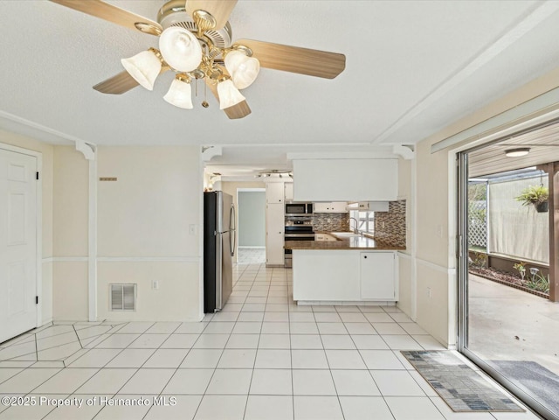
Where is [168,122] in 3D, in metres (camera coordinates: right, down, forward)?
(-1.08, -0.85, 2.72)

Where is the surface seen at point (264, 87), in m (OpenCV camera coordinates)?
(-0.11, -0.84, 1.95)

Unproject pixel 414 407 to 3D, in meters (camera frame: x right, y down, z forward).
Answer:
(0.95, 1.38, 1.98)

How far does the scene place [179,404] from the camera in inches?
79.0

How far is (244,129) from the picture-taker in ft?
9.67

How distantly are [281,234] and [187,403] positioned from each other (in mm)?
5018

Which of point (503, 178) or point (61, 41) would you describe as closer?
point (61, 41)

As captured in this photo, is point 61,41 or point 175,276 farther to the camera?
point 175,276

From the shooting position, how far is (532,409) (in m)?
1.96

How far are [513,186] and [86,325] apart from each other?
187 inches

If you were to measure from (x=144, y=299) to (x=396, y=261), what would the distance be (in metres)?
3.44

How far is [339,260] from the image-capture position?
13.4 ft

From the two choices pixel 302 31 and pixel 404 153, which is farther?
pixel 404 153

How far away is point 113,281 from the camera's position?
360 centimetres

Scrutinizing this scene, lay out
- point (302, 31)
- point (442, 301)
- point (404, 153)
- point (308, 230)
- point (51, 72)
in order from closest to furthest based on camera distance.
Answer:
point (302, 31) < point (51, 72) < point (442, 301) < point (404, 153) < point (308, 230)

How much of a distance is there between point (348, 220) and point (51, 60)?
6286mm

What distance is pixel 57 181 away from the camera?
357cm

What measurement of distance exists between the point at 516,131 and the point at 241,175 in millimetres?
5348

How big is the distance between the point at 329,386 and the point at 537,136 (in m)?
2.43

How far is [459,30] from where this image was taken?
1.33 meters

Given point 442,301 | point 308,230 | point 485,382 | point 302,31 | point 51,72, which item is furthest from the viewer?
point 308,230

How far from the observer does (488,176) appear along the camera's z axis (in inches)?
106

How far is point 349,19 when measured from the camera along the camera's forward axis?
1.27 meters
